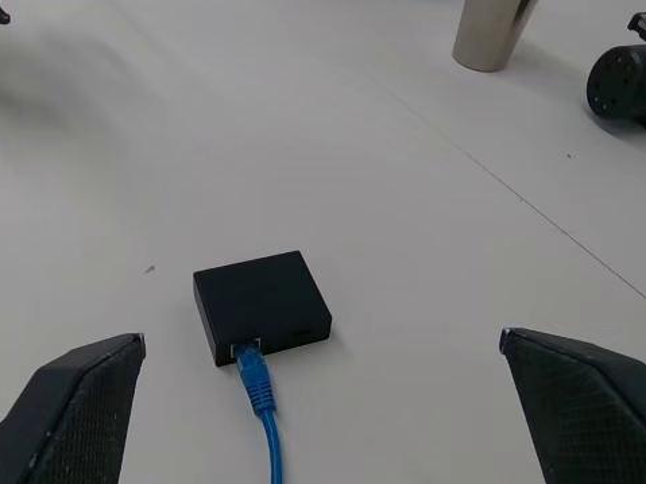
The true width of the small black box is 2.2 inches.
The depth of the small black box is 9.4 inches.
